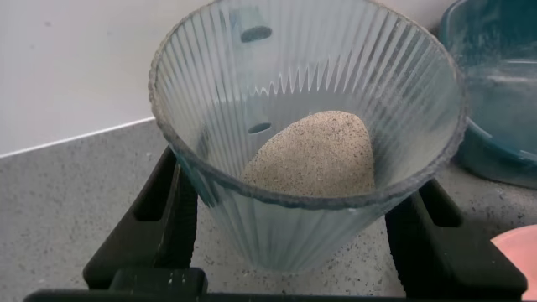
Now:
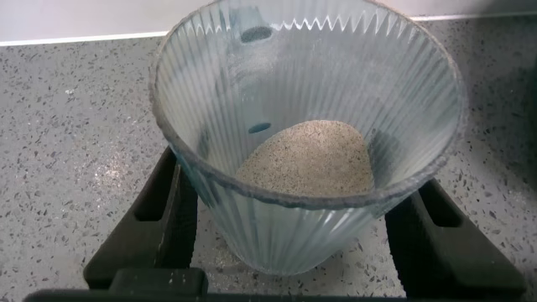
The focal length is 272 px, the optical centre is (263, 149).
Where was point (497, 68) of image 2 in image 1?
hidden
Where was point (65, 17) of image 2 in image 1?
[140, 108]
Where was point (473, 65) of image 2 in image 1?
hidden
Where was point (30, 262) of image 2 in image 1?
hidden
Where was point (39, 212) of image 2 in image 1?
hidden
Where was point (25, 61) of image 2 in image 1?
[117, 139]
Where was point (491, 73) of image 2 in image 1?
hidden
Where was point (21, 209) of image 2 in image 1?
hidden
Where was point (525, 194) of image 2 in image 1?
[448, 169]
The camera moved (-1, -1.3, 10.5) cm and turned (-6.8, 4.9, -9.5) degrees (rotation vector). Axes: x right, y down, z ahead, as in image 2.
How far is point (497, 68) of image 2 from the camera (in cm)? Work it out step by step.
Same point in image 1: hidden, so can't triangulate
Depth by eye ≈ 21.1 cm
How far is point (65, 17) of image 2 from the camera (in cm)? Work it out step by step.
Same point in image 1: (140, 108)
Lens distortion: small
Without the rotation = (140, 108) rotated by (6.8, -4.9, 9.5) degrees = (119, 48)
Disparity in x = 119 − 65 = 54 px
Pixels from centre = 119 − 263 = -144 px
Depth = (focal length × move right − pixels from centre × move ahead) / disparity = (272 × (-1) − (-144) × 10.5) / 54 = (-272 − (-1512)) / 54 = 1240 / 54 = 23.0 cm
